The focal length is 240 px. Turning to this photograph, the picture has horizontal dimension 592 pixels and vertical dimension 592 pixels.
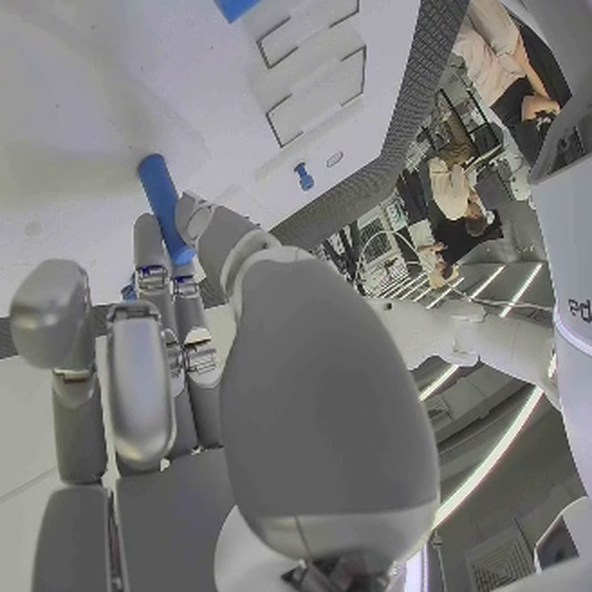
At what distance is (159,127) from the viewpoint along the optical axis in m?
0.103

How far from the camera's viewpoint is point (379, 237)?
2650 mm

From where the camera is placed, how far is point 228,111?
125 mm

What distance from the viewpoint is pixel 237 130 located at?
144mm

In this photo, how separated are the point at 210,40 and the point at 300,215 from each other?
314mm

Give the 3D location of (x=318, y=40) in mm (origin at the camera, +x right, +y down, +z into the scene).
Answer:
(18, -105, 101)

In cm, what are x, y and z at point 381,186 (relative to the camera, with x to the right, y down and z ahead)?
(20.3, -19.8, 53.2)

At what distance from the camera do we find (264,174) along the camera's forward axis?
0.210m

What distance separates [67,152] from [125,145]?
3.1 centimetres

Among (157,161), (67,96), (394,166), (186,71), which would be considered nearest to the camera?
(67,96)

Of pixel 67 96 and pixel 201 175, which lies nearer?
pixel 67 96

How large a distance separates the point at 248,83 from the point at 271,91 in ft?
0.045

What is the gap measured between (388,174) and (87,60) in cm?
51.7

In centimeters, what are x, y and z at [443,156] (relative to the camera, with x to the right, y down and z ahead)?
(132.6, -95.4, 184.6)

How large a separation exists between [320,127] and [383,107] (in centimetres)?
8.6

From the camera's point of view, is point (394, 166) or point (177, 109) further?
point (394, 166)

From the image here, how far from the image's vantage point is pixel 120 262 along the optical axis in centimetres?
18.3

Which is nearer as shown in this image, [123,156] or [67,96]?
[67,96]

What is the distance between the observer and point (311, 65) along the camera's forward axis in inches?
4.53

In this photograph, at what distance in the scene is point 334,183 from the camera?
13.00 inches

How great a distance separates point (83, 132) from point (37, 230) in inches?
2.60

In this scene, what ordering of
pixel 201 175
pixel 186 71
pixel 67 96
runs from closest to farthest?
pixel 67 96
pixel 186 71
pixel 201 175

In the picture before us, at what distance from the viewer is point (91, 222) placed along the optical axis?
0.391ft
